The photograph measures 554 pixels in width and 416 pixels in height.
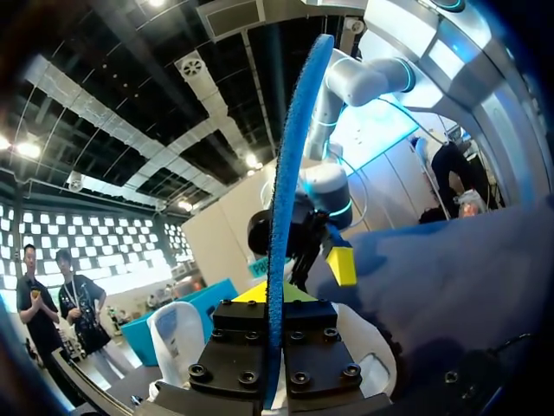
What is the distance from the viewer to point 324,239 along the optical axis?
0.683 ft

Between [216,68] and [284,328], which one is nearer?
[284,328]

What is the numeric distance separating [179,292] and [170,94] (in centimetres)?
511.8

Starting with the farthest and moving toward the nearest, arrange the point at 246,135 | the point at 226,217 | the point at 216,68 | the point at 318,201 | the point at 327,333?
the point at 246,135, the point at 216,68, the point at 226,217, the point at 318,201, the point at 327,333

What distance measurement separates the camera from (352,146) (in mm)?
1724

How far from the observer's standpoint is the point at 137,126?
3.80 meters

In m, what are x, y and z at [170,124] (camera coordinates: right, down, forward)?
(-3.212, -2.704, 4.491)

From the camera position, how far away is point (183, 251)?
7384 millimetres

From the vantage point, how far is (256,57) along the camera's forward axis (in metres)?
3.75

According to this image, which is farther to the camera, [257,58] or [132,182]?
[132,182]

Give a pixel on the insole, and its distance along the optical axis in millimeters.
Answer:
(281, 217), 69 millimeters

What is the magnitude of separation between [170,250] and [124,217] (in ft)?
8.91

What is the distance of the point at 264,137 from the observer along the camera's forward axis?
721.3 cm

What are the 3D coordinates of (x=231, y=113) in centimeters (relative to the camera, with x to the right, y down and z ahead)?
(-146.6, -328.0, 536.1)

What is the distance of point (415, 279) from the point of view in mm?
228

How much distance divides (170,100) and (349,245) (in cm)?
565.5

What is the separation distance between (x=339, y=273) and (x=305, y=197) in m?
0.21

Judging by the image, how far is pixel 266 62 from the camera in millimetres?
4016
